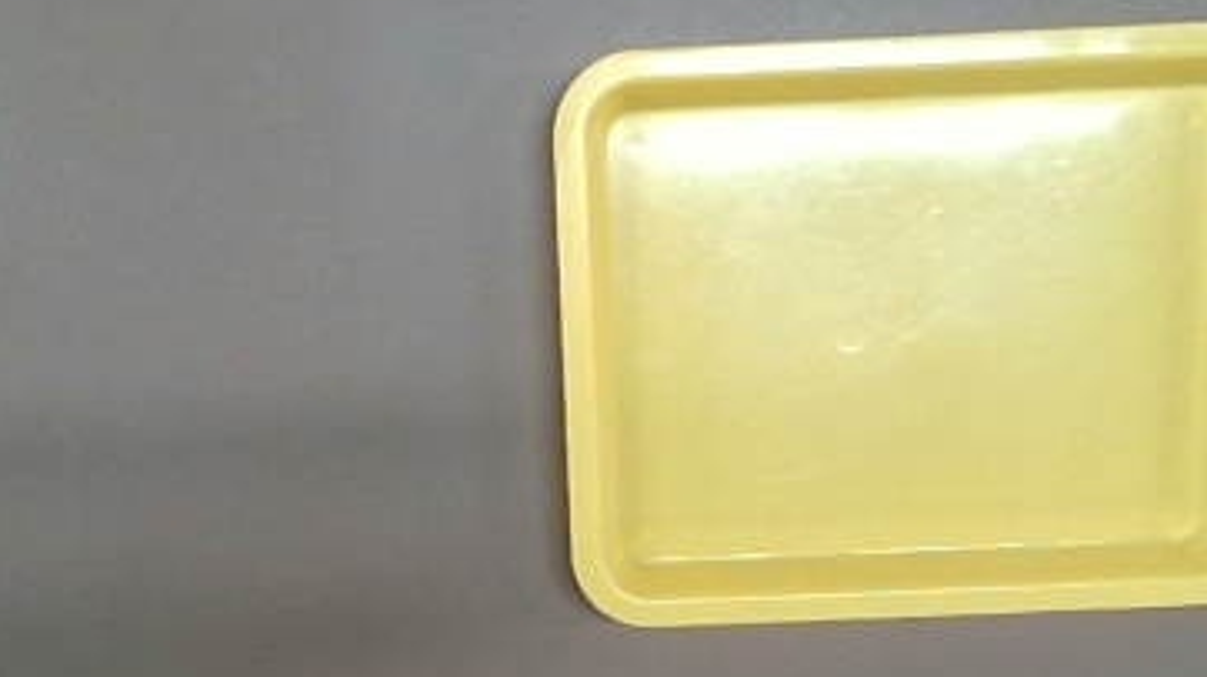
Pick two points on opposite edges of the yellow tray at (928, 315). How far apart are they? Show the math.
Physical size ~ 26.2 cm
Edges: (928, 38), (952, 612)
Size in the image = sqrt((952 - 928)**2 + (612 - 38)**2) = 575 px
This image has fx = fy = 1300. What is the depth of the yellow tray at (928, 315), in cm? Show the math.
Depth = focal length * physical size / size in the image = 1300 * 26.2 / 575 = 59.2 cm
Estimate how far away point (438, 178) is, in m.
0.603
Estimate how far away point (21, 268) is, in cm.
61.7
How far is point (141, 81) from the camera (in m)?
0.598
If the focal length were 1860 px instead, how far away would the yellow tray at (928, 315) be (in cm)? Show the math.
Depth = focal length * physical size / size in the image = 1860 * 26.2 / 575 = 84.8 cm
